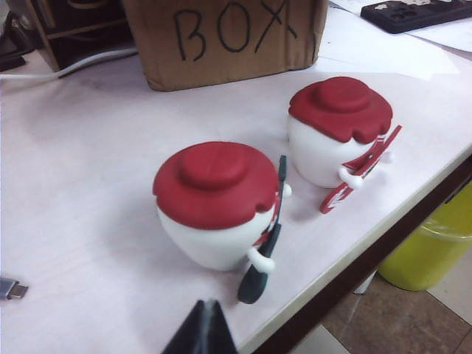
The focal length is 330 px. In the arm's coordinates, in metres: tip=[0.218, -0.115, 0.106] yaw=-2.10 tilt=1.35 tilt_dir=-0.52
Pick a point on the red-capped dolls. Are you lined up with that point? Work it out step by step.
Red-capped dolls: pixel (222, 203)
Where the gripper would land if lowered vertically: below the image
Gap right in the image ≈ -0.002 m
Gap up in the image ≈ 0.064 m
Image right, in the arm's axes = (cos(yaw), sin(yaw)) = (cos(-2.10), sin(-2.10)) = (-0.505, -0.863)
Image up, in the arm's axes = (-sin(yaw), cos(yaw)) = (0.863, -0.505)
Move = gap right * image right + gap up * image up = -0.002 * (-0.505, -0.863) + 0.064 * (0.863, -0.505) = (0.056, -0.031) m
New position = tip + move = (0.218, -0.115) + (0.056, -0.031) = (0.274, -0.146) m
Distance to move = sqrt(0.056^2 + (-0.031)^2) = 0.064 m
Lined up (within 0.02 m)? 0.064 >= 0.02, so no
